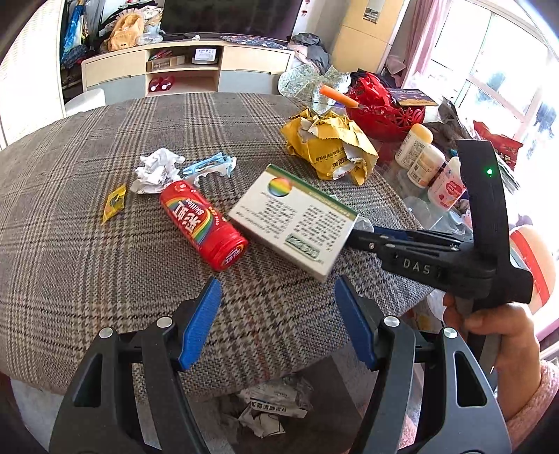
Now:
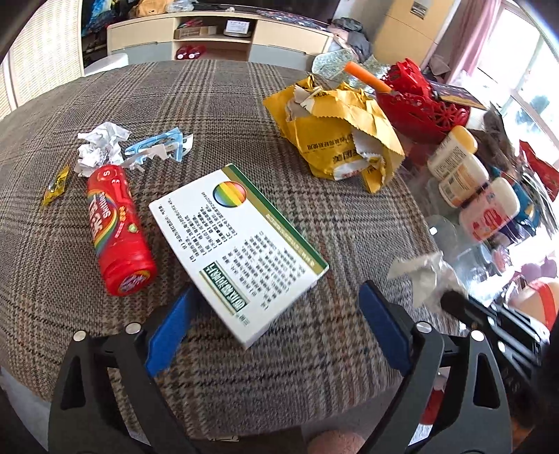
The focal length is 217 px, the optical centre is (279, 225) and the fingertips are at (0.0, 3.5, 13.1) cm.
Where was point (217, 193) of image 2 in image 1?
[272, 189]
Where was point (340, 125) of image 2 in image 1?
[336, 142]
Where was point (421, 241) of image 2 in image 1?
[401, 212]
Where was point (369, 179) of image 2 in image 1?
[356, 176]
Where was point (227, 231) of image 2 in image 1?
[289, 212]
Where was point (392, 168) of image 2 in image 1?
[371, 166]
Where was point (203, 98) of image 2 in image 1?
[218, 128]
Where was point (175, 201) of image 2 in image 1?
[246, 205]
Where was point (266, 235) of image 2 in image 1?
[314, 206]
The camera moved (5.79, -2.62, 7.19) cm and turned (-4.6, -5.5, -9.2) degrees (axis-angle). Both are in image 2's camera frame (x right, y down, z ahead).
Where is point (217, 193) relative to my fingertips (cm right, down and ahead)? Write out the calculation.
Same point in image 1: (272, 189)
Lens distortion: small
With the camera's turn undone = (272, 189) rotated by (4.6, 5.5, 9.2) degrees = (300, 172)
Parallax in x = 300 - 217 = 83 px
Pixels from centre = 300 - 279 = 21 px
Depth = (focal length * move right - pixels from centre * move ahead) / parallax = (217 * 5.79 - 21 * 7.19) / 83 = (1256.43 - 150.99) / 83 = 1105.44 / 83 = 13.3 cm
Right of the camera: about -4.0 cm
Down from the camera: about -2.0 cm
Offset = (right, down, depth) - fingertips = (-4.0, -2.0, 13.3) - (0.0, 3.5, 13.1) = (-4.0, -5.5, 0.2) cm
Between the fingers? no
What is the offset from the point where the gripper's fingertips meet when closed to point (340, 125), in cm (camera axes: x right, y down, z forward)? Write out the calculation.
Same point in image 1: (336, 142)
Lens distortion: large, but it mostly cancels out here
With the camera's turn undone = (336, 142) rotated by (4.6, 5.5, 9.2) degrees = (376, 131)
Parallax in x = 376 - 340 = 36 px
Pixels from centre = 376 - 279 = 97 px
Depth = (focal length * move right - pixels from centre * move ahead) / parallax = (217 * 5.79 - 97 * 7.19) / 36 = (1256.43 - 697.43) / 36 = 559 / 36 = 15.5 cm
Right of the camera: about 4.9 cm
Down from the camera: about -7.9 cm
Offset = (right, down, depth) - fingertips = (4.9, -7.9, 15.5) - (0.0, 3.5, 13.1) = (4.9, -11.4, 2.4) cm
Between the fingers? no
